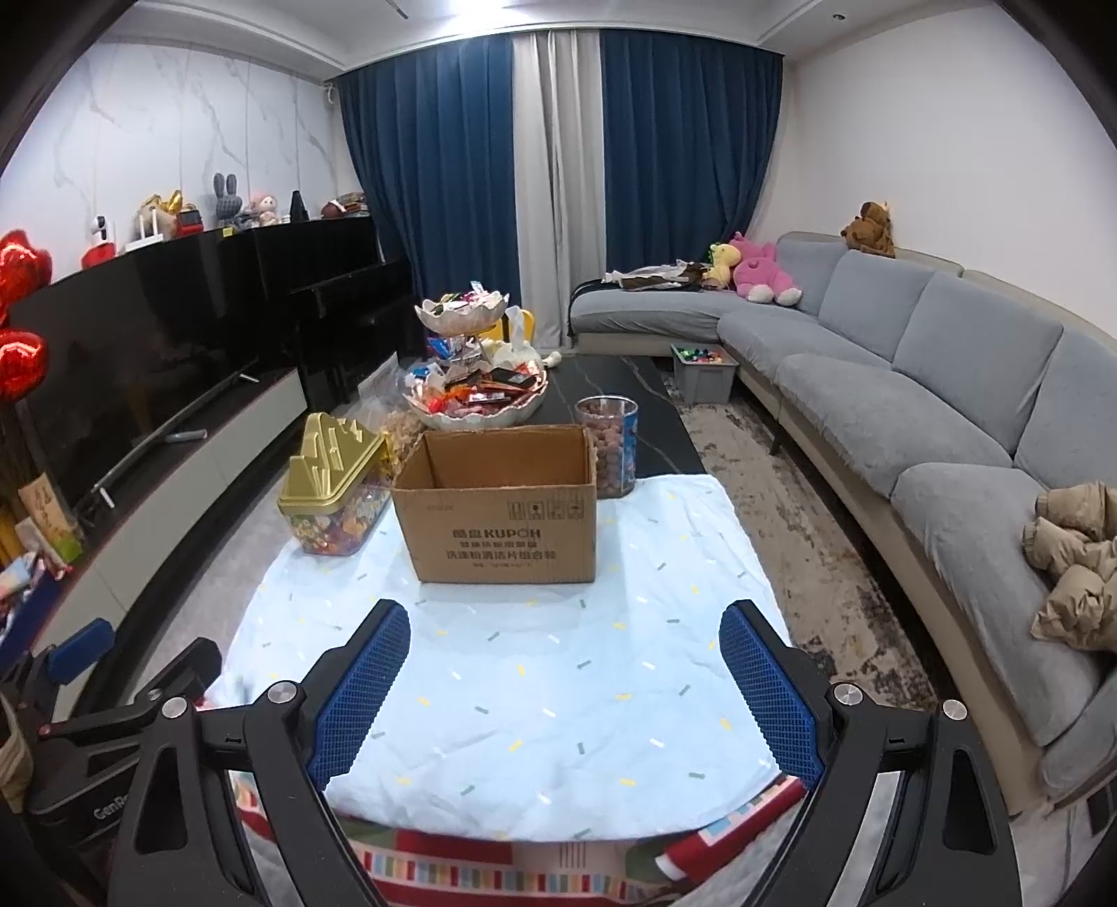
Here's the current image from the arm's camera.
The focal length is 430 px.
**Question:** Could you estimate the x, y, z coordinates of the gold lid relative to the camera? I'd like them in centimetres, and the axes are x forward, y right, z down.
**Answer:** (55.2, -32.6, 1.2)

